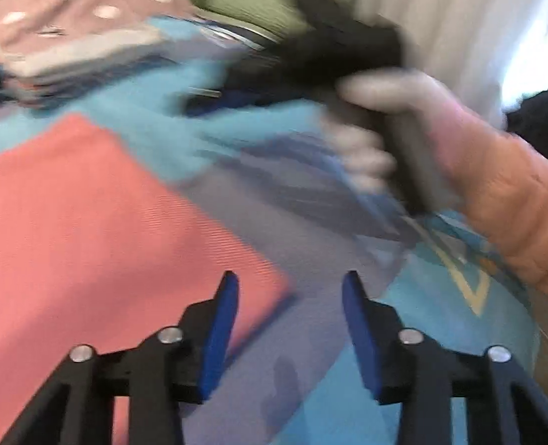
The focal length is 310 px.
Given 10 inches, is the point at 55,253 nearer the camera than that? Yep.
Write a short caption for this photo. Gripper over cloth, with a hand nearby
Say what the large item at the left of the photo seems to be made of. It seems to be made of soft fabric.
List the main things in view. pinkish-orange cloth, blue and grey patterned fabric, stacked folded cloths, hand holding a black device, gripper fingers
